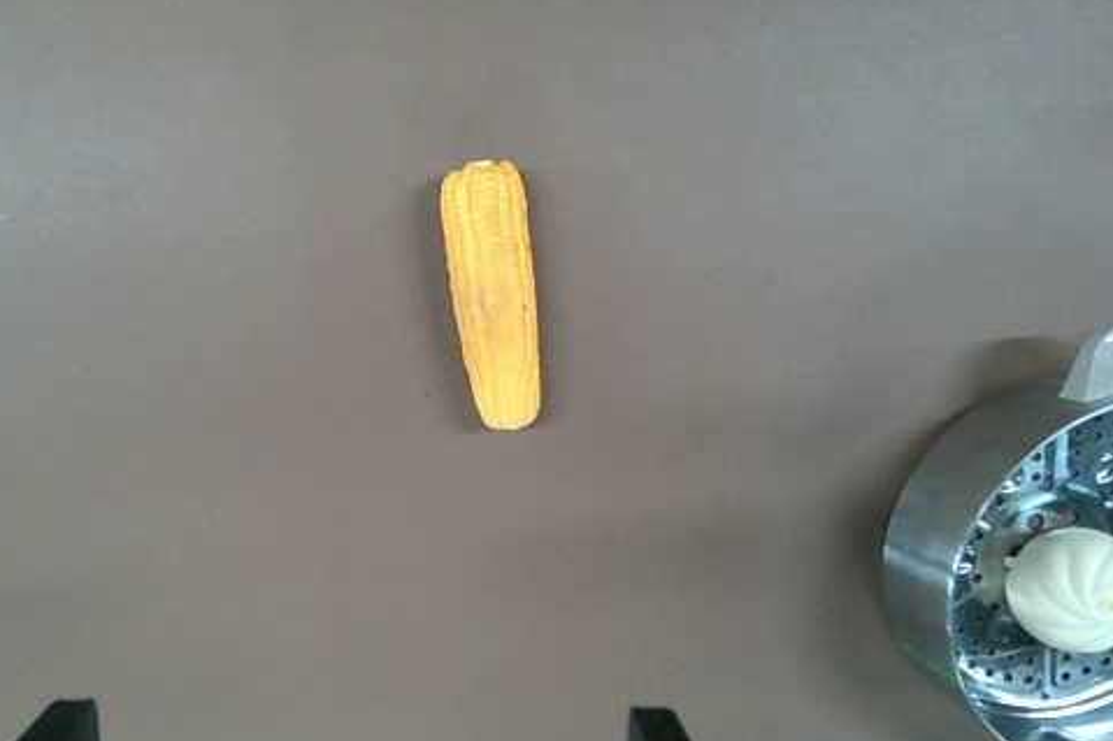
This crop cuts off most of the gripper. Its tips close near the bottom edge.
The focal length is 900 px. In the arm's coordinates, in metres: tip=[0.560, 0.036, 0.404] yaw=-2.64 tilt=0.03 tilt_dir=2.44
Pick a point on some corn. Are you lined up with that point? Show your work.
Corn: at (484, 205)
Going straight down, the gripper lands at: (401, 405)
Gap right in the image ≈ 0.048 m
Gap up in the image ≈ 0.119 m
Image right, in the arm's axes = (cos(yaw), sin(yaw)) = (cos(-2.64), sin(-2.64)) = (-0.877, -0.481)
Image up, in the arm's axes = (-sin(yaw), cos(yaw)) = (0.481, -0.877)
Move = gap right * image right + gap up * image up = 0.048 * (-0.877, -0.481) + 0.119 * (0.481, -0.877) = (0.015, -0.127) m
Target = tip + move = (0.560, 0.036) + (0.015, -0.127) = (0.575, -0.091) m
Distance to move = sqrt(0.015^2 + (-0.127)^2) = 0.128 m
Lined up (within 0.02 m)? 0.128 >= 0.02, so no
